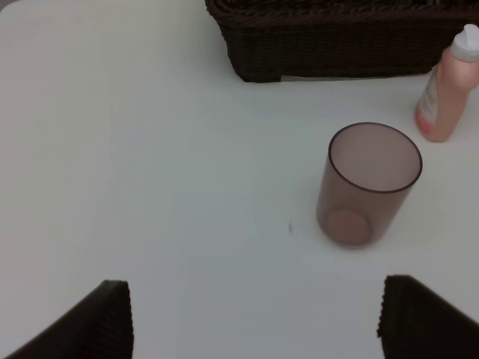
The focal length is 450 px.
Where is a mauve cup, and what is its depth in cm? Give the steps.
Position in the image: (373, 168)
Edges: (358, 244), (382, 124)
Size in the image = √((382 − 358)² + (244 − 124)²) = 122 px
True size ≈ 10.3 cm
Distance from the camera = focal length × true size / size in the image = 450 × 10.3 / 122 = 38.0 cm
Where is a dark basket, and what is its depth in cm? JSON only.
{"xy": [277, 39], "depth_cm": 46.9}
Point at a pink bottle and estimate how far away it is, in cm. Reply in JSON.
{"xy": [454, 78], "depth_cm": 42.0}
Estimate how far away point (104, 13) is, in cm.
60.2
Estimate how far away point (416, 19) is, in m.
0.452
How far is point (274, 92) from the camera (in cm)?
52.1
